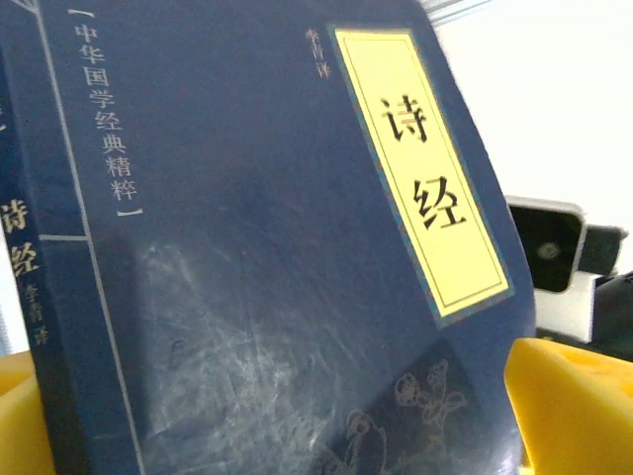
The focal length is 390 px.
depth at the surface at (225, 123) ... 86 millimeters.
camera-to-surface at (573, 237) distance ... 180 millimeters.
dist the surface at (463, 433) to the surface at (225, 123) ... 99 millimeters.
the surface at (463, 433) z distance from camera ... 101 millimeters.
the surface at (588, 276) range from camera ... 182 millimeters.
distance camera to the surface at (131, 102) ... 76 millimeters.
the surface at (41, 354) z-depth ... 64 millimeters.
